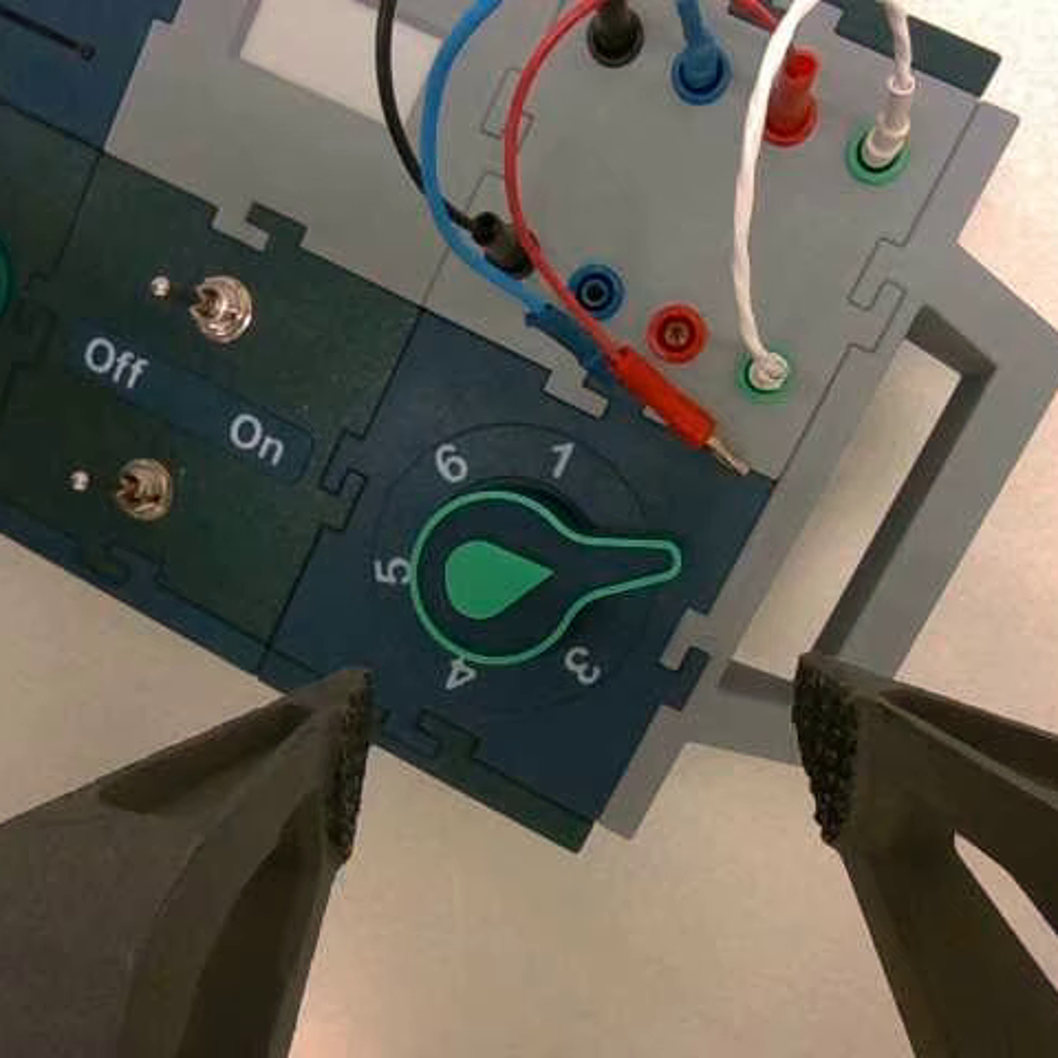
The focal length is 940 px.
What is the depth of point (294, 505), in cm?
24.4
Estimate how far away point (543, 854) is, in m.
0.315
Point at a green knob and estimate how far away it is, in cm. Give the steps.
Location: (514, 578)
Endpoints: (512, 664), (559, 519)
Apparent span = √((559 − 512)² + (664 − 519)²) = 152 px
Real span ≈ 3.5 cm
Depth = focal length × real span ÷ apparent span = 940 × 3.5 ÷ 152 = 21.6 cm
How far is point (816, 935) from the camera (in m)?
0.300
